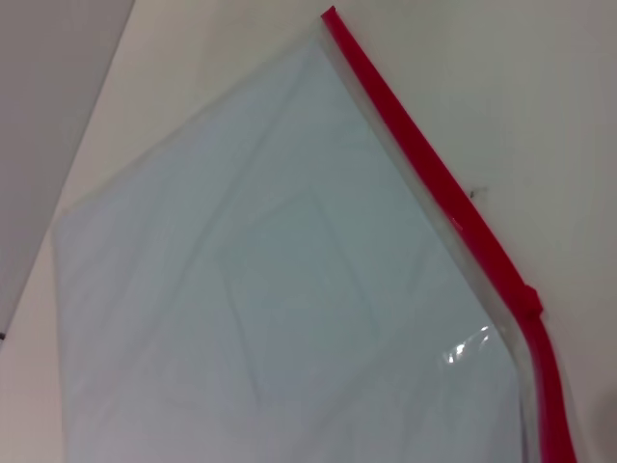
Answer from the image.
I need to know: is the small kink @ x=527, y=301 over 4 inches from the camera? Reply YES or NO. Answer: YES
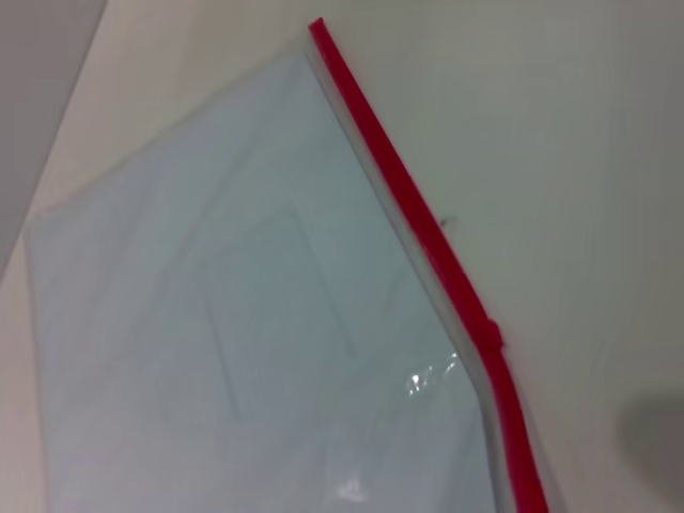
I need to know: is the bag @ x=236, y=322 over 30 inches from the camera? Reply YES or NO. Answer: NO
